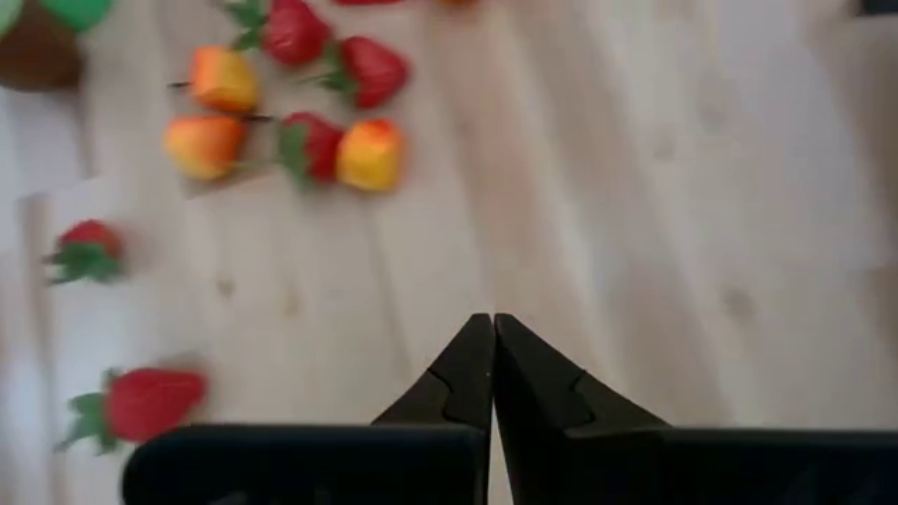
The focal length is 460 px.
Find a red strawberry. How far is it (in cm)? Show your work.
Pixel: (86, 254)
Opposite edges: (83, 222), (84, 277)
Apparent span = √((84 − 83)² + (277 − 222)²) = 55 px
Real span ≈ 2.6 cm
Distance from the camera = focal length × real span ÷ apparent span = 460 × 2.6 ÷ 55 = 21.7 cm
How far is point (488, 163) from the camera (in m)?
0.216
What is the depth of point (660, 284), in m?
0.200
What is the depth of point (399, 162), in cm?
20.3
